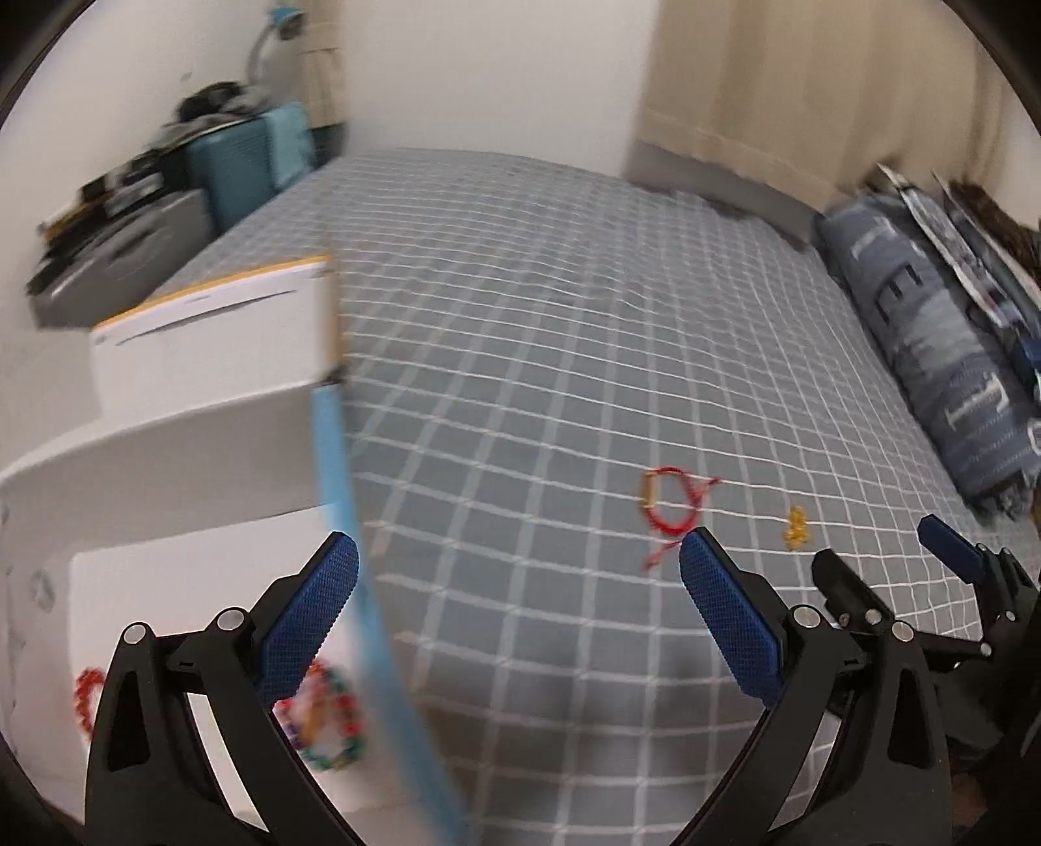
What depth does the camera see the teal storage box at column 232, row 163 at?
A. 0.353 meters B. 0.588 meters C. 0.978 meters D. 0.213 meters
B

